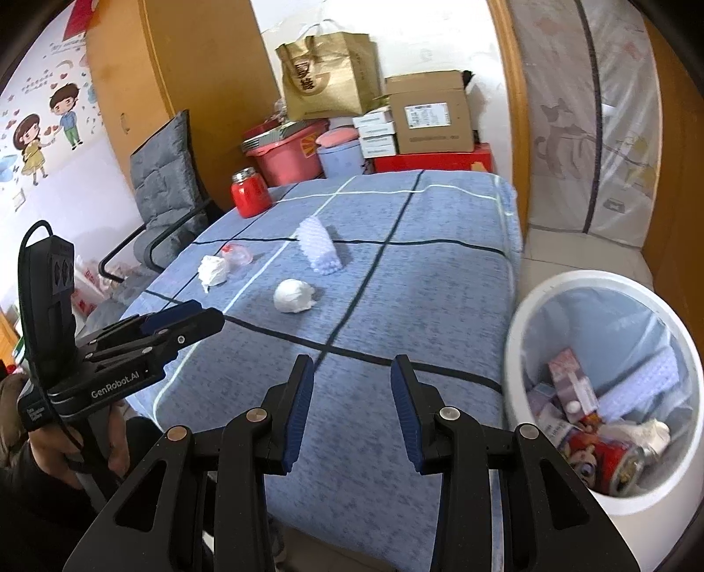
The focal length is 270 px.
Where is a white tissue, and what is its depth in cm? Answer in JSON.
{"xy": [294, 295], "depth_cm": 25.5}
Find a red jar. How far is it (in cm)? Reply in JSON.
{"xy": [250, 191], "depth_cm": 52.5}
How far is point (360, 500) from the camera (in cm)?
12.8
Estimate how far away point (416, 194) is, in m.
0.417
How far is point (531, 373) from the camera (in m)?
0.237
